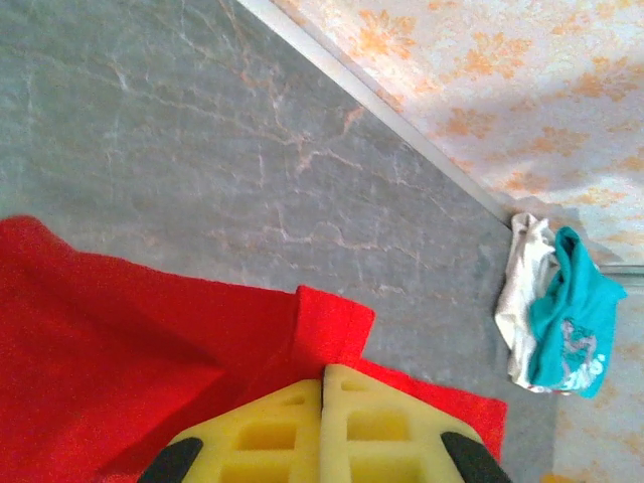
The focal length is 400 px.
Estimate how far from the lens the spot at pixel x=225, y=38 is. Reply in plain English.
It's about 0.275 m away.
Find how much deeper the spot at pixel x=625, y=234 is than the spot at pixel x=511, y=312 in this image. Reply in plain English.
The spot at pixel x=625, y=234 is farther by 0.079 m.
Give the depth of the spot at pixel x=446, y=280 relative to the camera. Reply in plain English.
Around 0.437 m.
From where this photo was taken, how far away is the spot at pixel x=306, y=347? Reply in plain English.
The spot at pixel x=306, y=347 sits about 0.090 m away.
